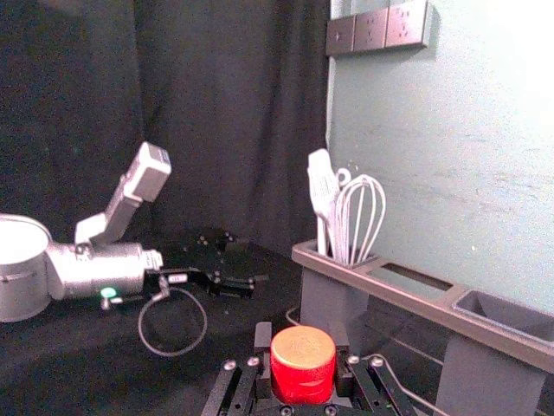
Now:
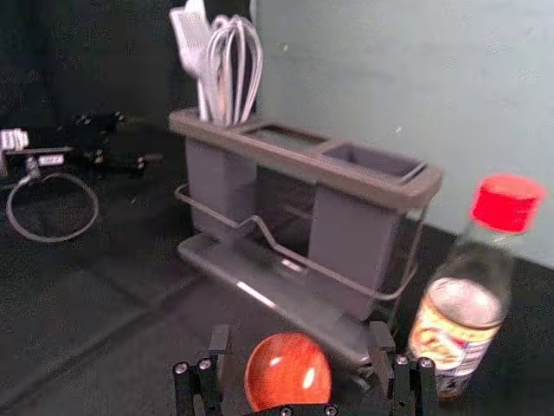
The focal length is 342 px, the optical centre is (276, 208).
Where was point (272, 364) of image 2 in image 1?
out of view
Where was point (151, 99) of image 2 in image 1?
[232, 209]
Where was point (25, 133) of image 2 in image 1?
[159, 254]
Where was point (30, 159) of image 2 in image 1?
[162, 277]
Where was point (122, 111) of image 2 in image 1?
[206, 219]
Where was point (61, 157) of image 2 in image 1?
[184, 276]
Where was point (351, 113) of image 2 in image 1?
[422, 230]
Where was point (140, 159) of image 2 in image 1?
[250, 280]
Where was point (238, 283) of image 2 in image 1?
out of view
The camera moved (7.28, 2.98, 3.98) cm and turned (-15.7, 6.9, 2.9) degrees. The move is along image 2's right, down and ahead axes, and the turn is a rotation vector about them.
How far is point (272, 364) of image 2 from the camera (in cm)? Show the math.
Same point in image 1: out of view, so can't triangulate
Estimated depth ~ 25.7 cm
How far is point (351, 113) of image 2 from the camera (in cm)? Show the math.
Same point in image 1: (422, 230)
Lens distortion: small
With the camera's turn undone = (422, 230) rotated by (15.7, -6.9, -2.9) degrees = (377, 130)
Disparity in x = 377 - 351 = 26 px
Pixels from centre = 377 - 276 = 101 px
Depth = (focal length * move right - pixels from centre * move ahead) / disparity = (342 * 7.28 - 101 * 3.98) / 26 = (2489.76 - 401.98) / 26 = 2087.78 / 26 = 80.3 cm
